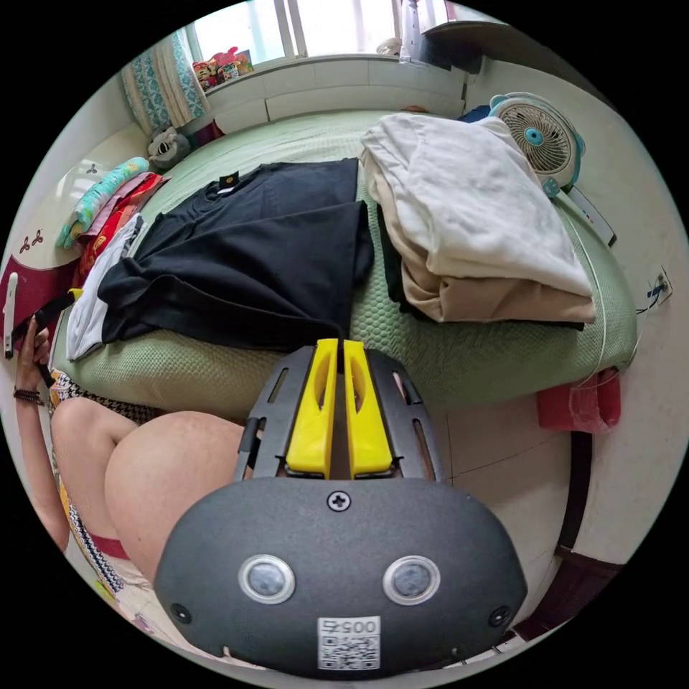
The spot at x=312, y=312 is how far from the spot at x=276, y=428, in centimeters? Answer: 14.8 centimetres
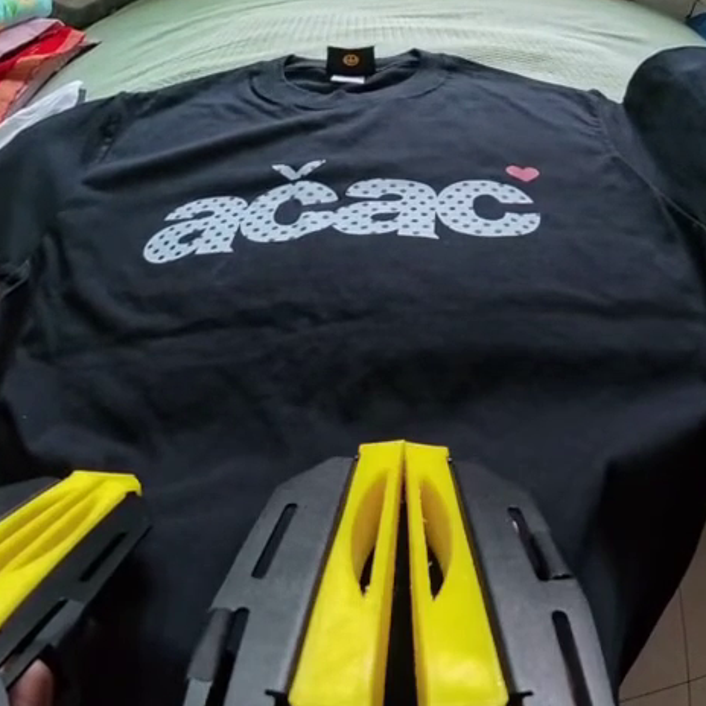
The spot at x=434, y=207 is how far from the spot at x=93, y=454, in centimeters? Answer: 29.3 centimetres
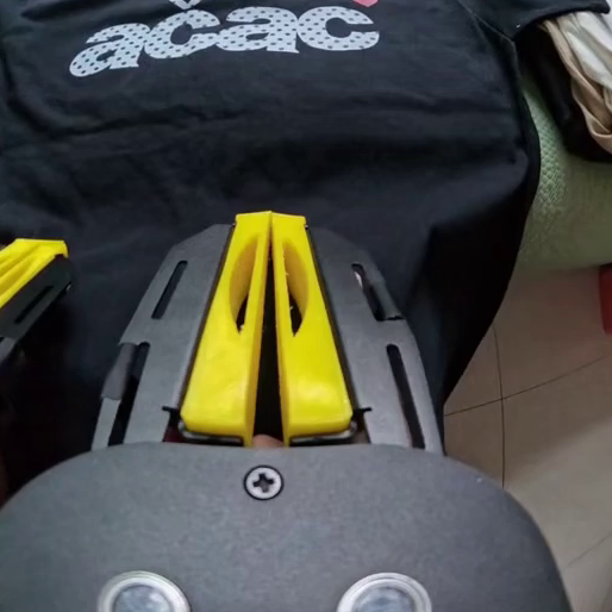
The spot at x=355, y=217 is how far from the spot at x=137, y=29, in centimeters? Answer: 28.5 centimetres
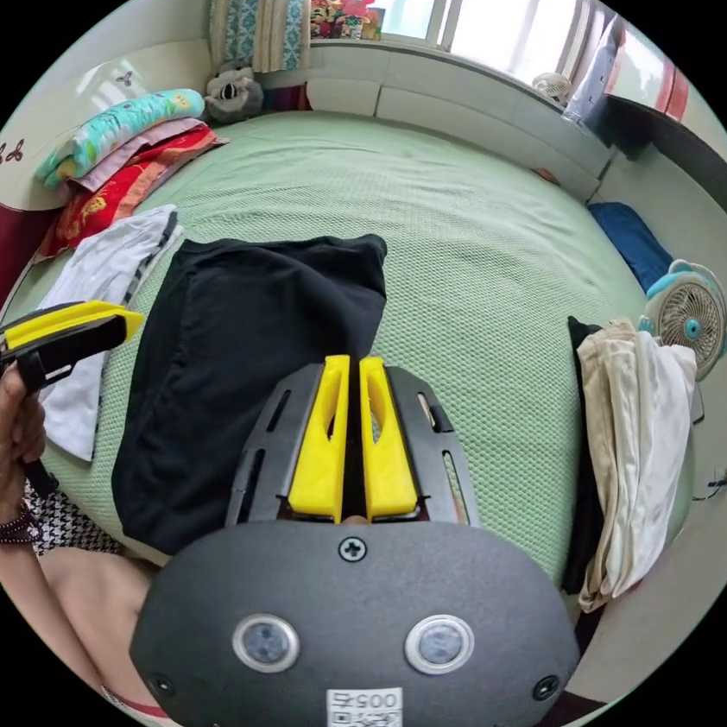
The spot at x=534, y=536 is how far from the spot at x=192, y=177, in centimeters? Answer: 99.2 centimetres
